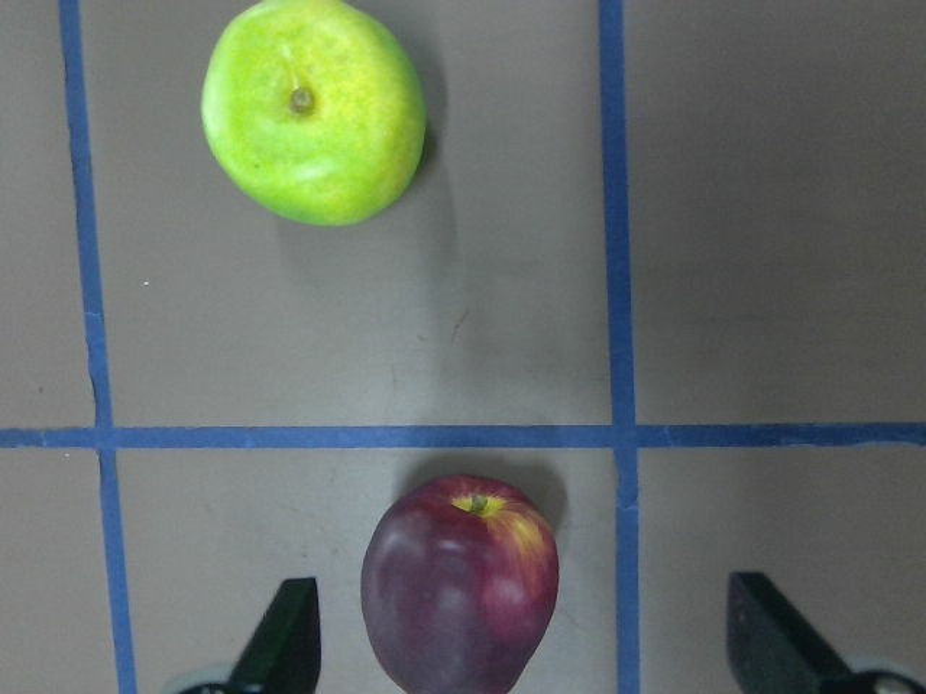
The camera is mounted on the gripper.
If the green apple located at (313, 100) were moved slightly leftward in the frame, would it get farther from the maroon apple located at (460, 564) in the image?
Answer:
yes
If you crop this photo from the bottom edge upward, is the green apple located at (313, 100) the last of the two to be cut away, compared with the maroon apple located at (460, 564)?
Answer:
yes
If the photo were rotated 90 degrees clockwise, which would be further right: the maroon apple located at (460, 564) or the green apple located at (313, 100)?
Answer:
the green apple
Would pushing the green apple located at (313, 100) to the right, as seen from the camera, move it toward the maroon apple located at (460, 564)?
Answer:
yes
